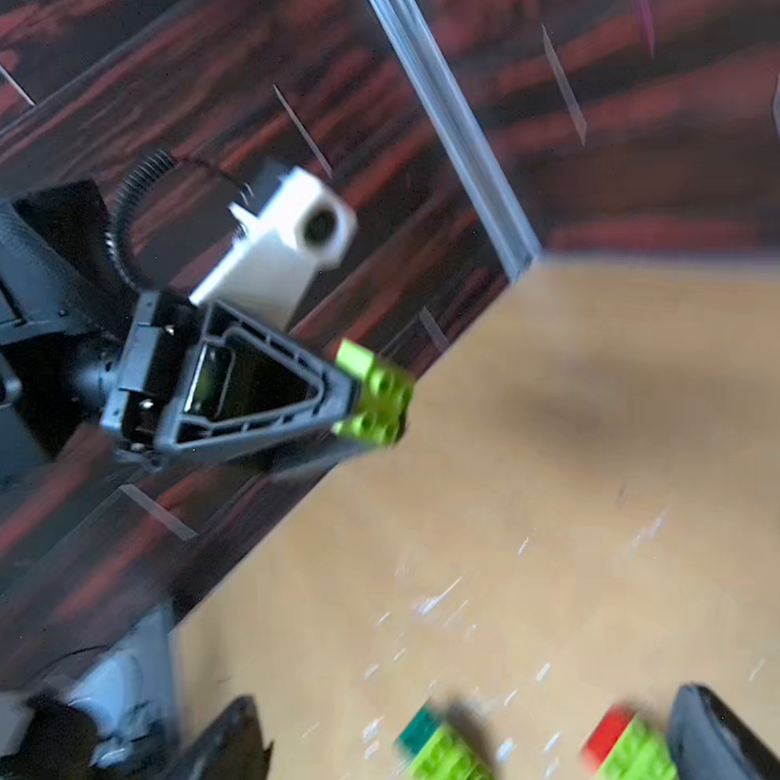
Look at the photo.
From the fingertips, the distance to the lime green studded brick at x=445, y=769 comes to 29.9 centimetres.
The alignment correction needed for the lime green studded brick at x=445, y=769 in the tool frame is 1.0 centimetres left and 25.8 centimetres down.
